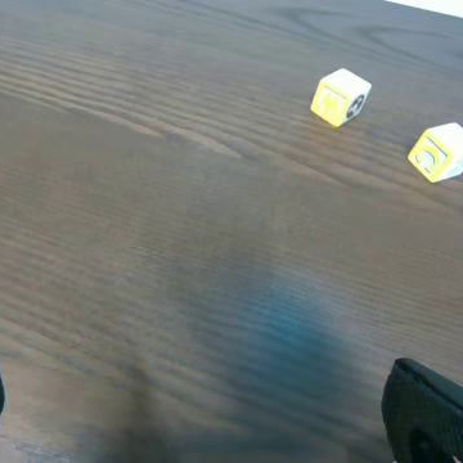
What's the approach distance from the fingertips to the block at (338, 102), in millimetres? 270 mm
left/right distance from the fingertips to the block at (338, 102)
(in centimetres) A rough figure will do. right: 12 cm
